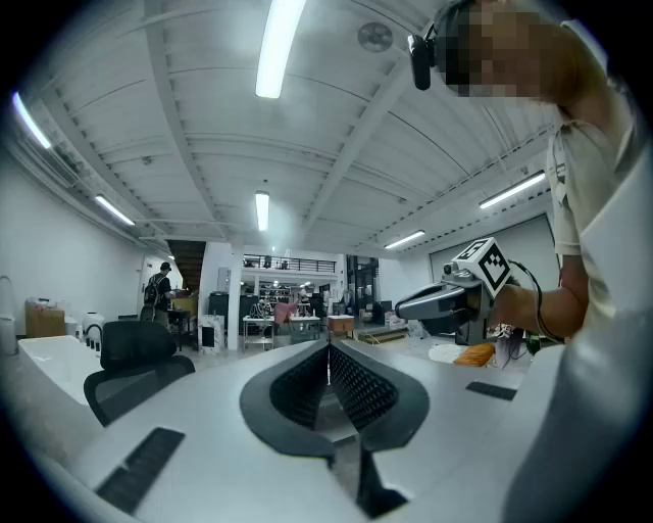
Can you measure the point at (364, 188) to the point at (361, 268)? [m] Answer: About 3.87 m.
Which has the larger distance to the camera, the point at (284, 198) or the point at (197, 168)? Answer: The point at (284, 198).
I want to know how far the point at (364, 188) is from the camera. [m] Answer: About 2.32 m.
How far off is the point at (361, 268) from whoever took this picture? [m] Answer: About 5.83 m.
How far off is the point at (267, 280) from whoever took this picture? [m] Answer: About 4.97 m.
The point at (398, 265): less than 3 m from camera? Answer: No.
